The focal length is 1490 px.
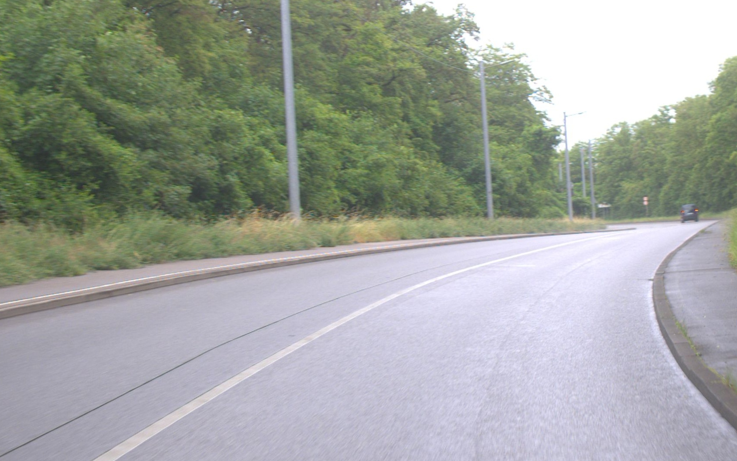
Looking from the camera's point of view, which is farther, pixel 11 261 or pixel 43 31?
pixel 43 31

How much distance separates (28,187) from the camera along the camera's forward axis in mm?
30950

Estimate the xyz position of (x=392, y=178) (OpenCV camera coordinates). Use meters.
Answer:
(1.03, -2.21, 63.72)

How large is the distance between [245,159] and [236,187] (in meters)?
1.27

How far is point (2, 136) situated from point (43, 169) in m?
4.75

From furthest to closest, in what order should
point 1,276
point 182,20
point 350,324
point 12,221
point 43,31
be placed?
point 182,20 > point 43,31 > point 12,221 > point 1,276 > point 350,324

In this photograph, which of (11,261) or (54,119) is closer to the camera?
(11,261)

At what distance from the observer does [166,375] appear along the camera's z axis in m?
12.4

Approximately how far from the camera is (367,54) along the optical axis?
2888 inches

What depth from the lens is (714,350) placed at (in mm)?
13779

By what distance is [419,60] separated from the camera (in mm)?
75022

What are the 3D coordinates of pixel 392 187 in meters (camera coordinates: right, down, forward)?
(1.04, -1.83, 63.80)

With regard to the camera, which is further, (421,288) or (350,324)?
(421,288)

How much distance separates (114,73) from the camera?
35.2 m

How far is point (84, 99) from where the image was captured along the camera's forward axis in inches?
1283

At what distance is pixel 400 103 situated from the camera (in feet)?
244

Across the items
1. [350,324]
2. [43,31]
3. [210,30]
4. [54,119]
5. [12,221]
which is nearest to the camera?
[350,324]

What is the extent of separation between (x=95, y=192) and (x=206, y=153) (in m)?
11.0

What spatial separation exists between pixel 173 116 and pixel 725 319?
22.0m

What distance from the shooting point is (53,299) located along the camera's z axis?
19.7 m

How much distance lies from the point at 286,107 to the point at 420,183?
1968 centimetres

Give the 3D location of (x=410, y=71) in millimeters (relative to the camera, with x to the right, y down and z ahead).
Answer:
(2157, -8140, 76748)

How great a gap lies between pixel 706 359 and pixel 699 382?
106 cm
